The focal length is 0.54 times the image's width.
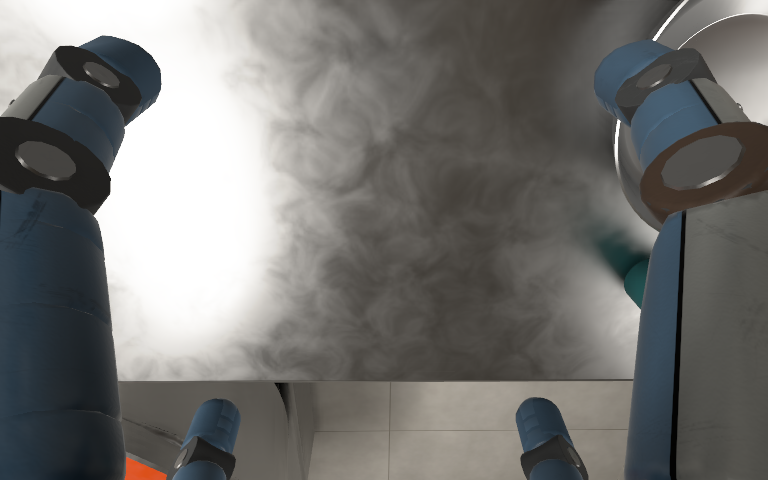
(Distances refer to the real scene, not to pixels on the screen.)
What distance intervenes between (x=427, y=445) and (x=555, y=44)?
2.029 m

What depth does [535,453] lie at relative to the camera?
0.181 meters

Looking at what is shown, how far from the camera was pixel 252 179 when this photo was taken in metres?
0.481

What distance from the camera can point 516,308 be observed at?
575mm

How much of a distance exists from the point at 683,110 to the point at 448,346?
1.801ft

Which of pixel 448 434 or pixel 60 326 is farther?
pixel 448 434

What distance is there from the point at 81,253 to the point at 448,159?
433 mm

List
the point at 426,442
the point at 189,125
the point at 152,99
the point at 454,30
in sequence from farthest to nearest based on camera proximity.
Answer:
1. the point at 426,442
2. the point at 189,125
3. the point at 454,30
4. the point at 152,99

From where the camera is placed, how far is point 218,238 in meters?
0.517

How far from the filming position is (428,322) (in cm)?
58.5

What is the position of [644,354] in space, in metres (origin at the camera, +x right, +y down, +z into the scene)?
(0.039, 0.017, 0.063)

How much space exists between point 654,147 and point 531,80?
38.4 centimetres

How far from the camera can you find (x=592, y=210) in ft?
1.657

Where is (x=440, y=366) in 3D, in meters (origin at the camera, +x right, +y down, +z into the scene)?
(0.084, 0.188, 0.625)

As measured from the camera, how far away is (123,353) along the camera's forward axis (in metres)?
0.605

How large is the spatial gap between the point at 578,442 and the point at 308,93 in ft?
7.329

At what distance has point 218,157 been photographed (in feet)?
1.535

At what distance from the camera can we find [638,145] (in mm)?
99

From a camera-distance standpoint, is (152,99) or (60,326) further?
(152,99)

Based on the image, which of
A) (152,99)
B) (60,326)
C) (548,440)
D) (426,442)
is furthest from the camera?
(426,442)

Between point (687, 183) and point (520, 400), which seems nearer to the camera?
point (687, 183)

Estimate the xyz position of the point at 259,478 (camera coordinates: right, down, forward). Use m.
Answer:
(-0.303, 0.580, 1.025)

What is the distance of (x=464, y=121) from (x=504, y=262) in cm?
19.1
